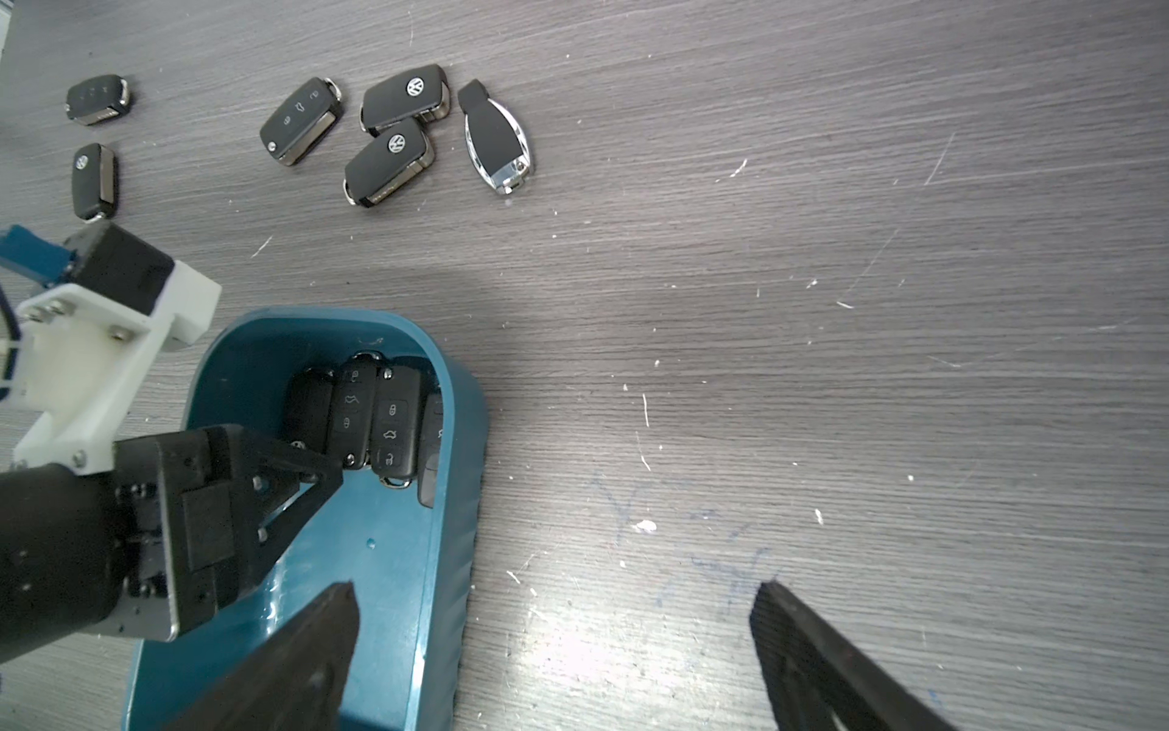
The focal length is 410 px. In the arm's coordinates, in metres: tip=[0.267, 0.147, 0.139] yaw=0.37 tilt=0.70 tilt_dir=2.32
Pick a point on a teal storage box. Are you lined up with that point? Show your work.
Teal storage box: at (387, 544)
Spot straight below the gripper: (643, 516)
Gap right in the image ~ -0.156 m
Gap up in the image ~ -0.022 m
Image right, in the arm's axes = (cos(yaw), sin(yaw)) = (cos(0.37), sin(0.37)) = (0.932, 0.362)
Image up, in the arm's axes = (-sin(yaw), cos(yaw)) = (-0.362, 0.932)
Move = gap right * image right + gap up * image up = -0.156 * (0.932, 0.362) + (-0.022) * (-0.362, 0.932) = (-0.137, -0.077) m
Target = tip + move = (0.267, 0.147) + (-0.137, -0.077) = (0.130, 0.070) m
Distance to move = sqrt((-0.137)**2 + (-0.077)**2) = 0.157 m
Lined up (within 0.02 m)? 0.157 >= 0.02, so no
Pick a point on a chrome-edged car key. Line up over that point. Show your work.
Chrome-edged car key: at (416, 92)
Spot straight below the gripper: (643, 516)
Gap right in the image ~ -0.144 m
Gap up in the image ~ 0.253 m
Image right, in the arm's axes = (cos(yaw), sin(yaw)) = (cos(0.37), sin(0.37)) = (0.932, 0.362)
Image up, in the arm's axes = (-sin(yaw), cos(yaw)) = (-0.362, 0.932)
Move = gap right * image right + gap up * image up = -0.144 * (0.932, 0.362) + 0.253 * (-0.362, 0.932) = (-0.226, 0.184) m
Target = tip + move = (0.267, 0.147) + (-0.226, 0.184) = (0.041, 0.331) m
Distance to move = sqrt((-0.226)**2 + 0.184**2) = 0.291 m
Lined up before the move (within 0.02 m)? 0.291 >= 0.02, so no
